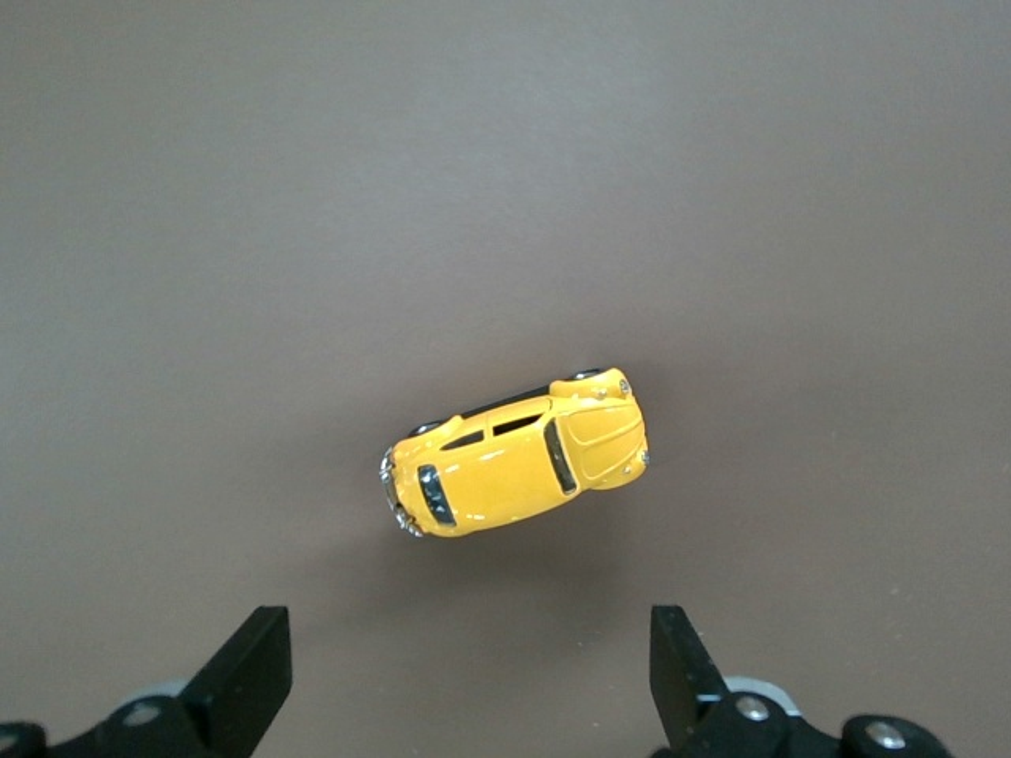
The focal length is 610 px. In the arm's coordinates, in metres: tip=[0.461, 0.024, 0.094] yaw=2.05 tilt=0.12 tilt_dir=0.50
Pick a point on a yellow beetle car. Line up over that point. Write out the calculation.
Yellow beetle car: pixel (507, 461)
Where the gripper would land: (482, 511)
Offset right in the image ~ 0.010 m
Offset up in the image ~ 0.019 m
Image right, in the arm's axes = (cos(yaw), sin(yaw)) = (cos(2.05), sin(2.05)) = (-0.461, 0.887)
Image up, in the arm's axes = (-sin(yaw), cos(yaw)) = (-0.887, -0.461)
Move = offset right * image right + offset up * image up = 0.010 * (-0.461, 0.887) + 0.019 * (-0.887, -0.461) = (-0.021, 0.000) m
Goal = tip + move = (0.461, 0.024) + (-0.021, 0.000) = (0.440, 0.024) m
Distance to move = sqrt((-0.021)**2 + 0.000**2) = 0.021 m
Lined up before the move (within 0.02 m)? 0.021 >= 0.02, so no
